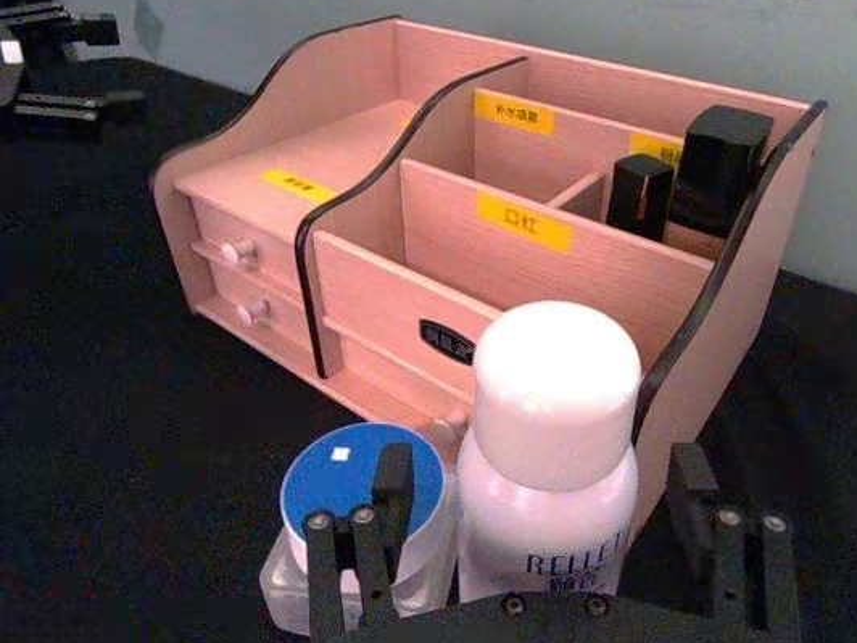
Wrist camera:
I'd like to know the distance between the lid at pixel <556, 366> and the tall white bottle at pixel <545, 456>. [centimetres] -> About 1.8 cm apart.
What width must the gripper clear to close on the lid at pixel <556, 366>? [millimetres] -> Roughly 32 mm.
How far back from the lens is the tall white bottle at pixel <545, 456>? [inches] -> Its depth is about 5.0 in.
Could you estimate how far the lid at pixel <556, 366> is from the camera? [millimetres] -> Around 125 mm.
